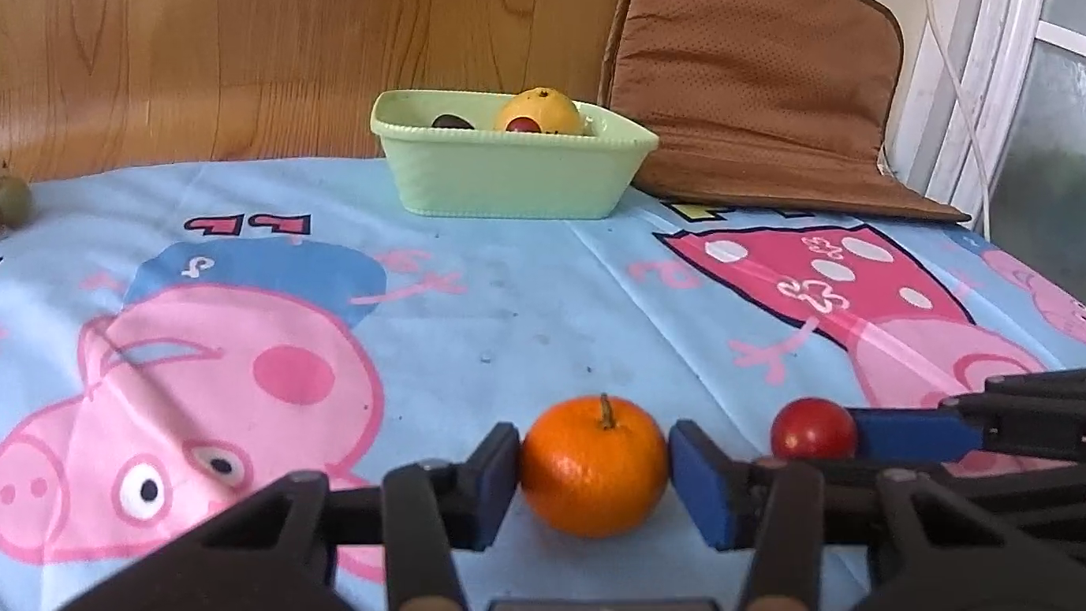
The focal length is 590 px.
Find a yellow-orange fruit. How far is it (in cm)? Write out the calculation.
Pixel: (539, 112)
Endpoints: (501, 108), (579, 112)
Apparent span = sqrt((579 - 501)**2 + (112 - 108)**2) = 78 px
Physical span ~ 5.7 cm
Distance from the camera = focal length * physical span / apparent span = 590 * 5.7 / 78 = 43.1 cm
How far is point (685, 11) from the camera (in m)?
0.479
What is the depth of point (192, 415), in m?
0.156
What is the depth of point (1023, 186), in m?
0.539
